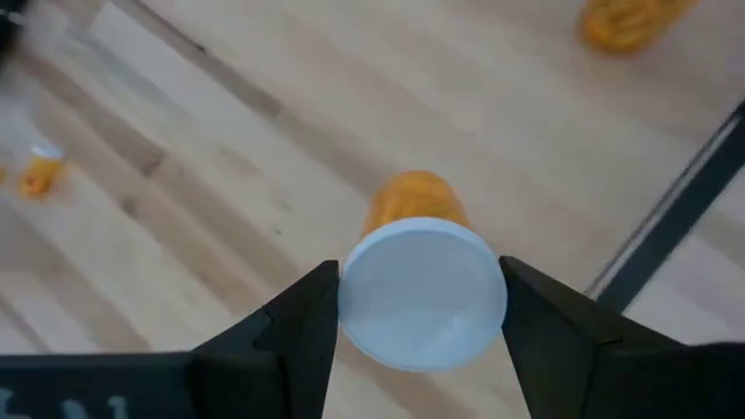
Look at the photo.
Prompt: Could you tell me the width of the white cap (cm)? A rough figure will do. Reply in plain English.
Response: Approximately 4 centimeters.

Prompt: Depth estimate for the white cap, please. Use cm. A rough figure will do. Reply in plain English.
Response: Maybe 9 centimeters.

